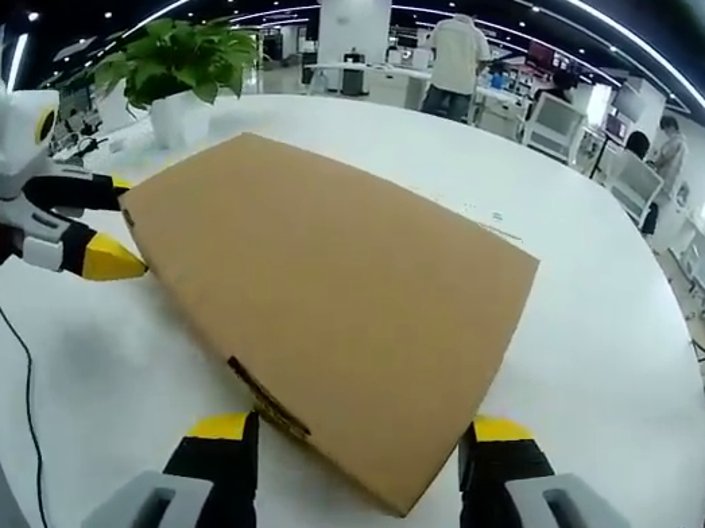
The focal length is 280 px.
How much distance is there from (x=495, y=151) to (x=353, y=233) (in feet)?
2.088

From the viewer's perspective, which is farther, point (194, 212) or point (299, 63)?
point (299, 63)

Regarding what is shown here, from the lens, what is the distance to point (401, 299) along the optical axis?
0.112 m

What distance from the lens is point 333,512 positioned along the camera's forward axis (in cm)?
11.2

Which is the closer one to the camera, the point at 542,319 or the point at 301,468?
the point at 301,468

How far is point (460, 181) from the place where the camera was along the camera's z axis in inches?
16.63

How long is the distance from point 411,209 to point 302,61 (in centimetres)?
569.3

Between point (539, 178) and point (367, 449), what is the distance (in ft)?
2.164

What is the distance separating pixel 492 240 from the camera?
14.0 cm

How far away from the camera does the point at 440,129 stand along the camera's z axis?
65.3 cm

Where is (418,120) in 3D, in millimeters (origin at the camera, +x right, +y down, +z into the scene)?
(182, -402, 702)

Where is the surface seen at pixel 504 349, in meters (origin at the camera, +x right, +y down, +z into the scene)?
(0.060, 0.032, 0.096)

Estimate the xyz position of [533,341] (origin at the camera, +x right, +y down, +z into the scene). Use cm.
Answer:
(16.1, 6.5, 20.8)

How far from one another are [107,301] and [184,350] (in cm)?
12.6

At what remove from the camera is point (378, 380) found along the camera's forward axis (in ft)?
0.292

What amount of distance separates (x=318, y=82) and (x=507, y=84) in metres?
3.311

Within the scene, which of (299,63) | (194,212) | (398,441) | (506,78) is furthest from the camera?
(299,63)

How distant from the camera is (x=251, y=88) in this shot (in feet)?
14.250

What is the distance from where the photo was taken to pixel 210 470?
0.191 feet

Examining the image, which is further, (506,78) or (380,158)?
(506,78)

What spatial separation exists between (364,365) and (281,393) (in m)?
0.030

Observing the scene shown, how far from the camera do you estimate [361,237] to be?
135 millimetres

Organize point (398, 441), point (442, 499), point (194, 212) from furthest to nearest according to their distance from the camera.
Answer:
point (194, 212), point (442, 499), point (398, 441)
